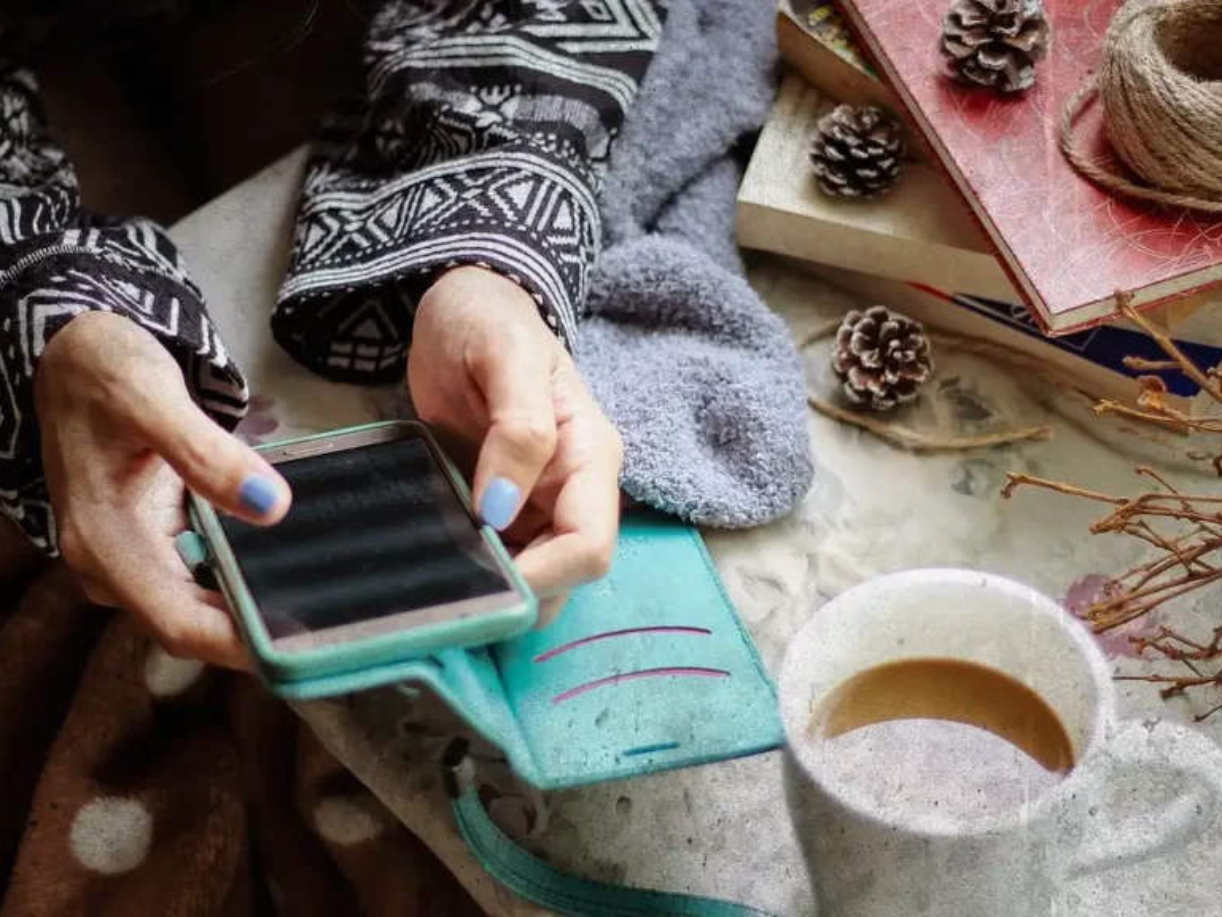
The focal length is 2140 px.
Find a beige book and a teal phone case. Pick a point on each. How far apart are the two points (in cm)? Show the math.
Beige book: at (1001, 335), depth ≈ 68.3 cm
Teal phone case: at (607, 672), depth ≈ 57.4 cm
Difference in the image plane ≈ 15.8 cm
Depth difference = 68.3 - 57.4 = 10.9 cm
Total distance = √(difference in the image plane² + depth difference²) = √(15.8² + 10.9²) = 19.2 cm
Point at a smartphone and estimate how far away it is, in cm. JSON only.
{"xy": [363, 559], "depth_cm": 53.3}
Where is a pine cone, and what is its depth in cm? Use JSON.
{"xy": [882, 357], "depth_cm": 66.8}
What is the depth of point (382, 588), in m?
0.522
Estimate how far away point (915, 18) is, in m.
0.678
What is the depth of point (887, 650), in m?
0.568
